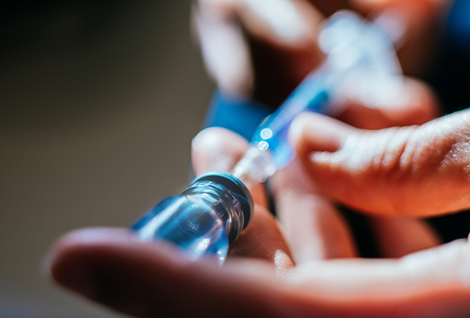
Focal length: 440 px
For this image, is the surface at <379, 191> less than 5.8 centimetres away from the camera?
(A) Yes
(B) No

B

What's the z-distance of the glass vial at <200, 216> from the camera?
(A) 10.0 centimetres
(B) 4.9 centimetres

A

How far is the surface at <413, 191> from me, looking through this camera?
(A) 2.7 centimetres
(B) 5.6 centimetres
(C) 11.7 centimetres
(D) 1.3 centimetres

C

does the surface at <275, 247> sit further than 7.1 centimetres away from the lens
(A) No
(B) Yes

B

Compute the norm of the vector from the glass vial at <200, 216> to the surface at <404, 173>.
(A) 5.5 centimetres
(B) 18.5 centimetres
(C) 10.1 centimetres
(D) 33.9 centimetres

A

